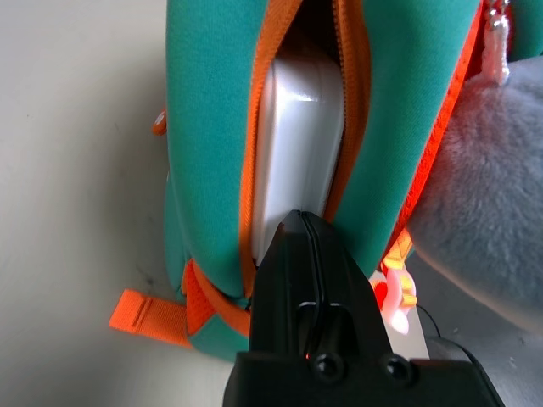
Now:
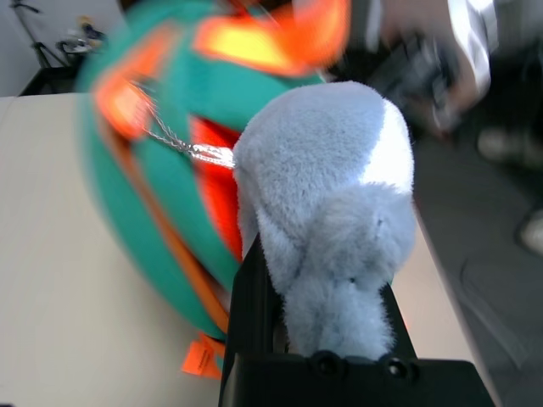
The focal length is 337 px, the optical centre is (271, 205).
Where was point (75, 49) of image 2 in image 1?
out of view
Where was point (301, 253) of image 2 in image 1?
moved
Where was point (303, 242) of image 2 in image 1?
moved
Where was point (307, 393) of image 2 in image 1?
on the gripper
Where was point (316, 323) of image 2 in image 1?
moved
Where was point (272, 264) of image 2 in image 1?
moved
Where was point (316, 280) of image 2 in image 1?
moved
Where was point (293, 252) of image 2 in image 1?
moved
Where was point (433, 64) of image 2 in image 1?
out of view
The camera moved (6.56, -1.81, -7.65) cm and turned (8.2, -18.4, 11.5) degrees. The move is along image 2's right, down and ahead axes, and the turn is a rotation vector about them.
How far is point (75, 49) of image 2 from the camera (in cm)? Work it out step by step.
Same point in image 1: out of view, so can't triangulate
Estimated depth ≈ 172.7 cm
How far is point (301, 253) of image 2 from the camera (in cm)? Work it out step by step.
Same point in image 1: it moved, so can't triangulate
Estimated depth ≈ 8.1 cm
